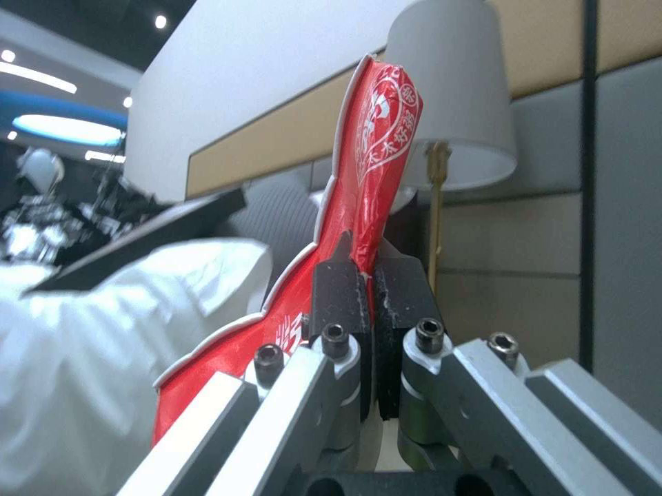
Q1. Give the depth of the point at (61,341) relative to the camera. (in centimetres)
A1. It's about 31.9 centimetres away.

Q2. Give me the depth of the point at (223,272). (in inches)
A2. That's 16.9 inches.

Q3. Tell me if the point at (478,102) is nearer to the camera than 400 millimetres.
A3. Nope.

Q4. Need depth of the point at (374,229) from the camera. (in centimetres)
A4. 12.7 centimetres or so.

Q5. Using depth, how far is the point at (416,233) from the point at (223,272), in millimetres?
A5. Around 545 millimetres.

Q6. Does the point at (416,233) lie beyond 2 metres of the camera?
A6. Nope.

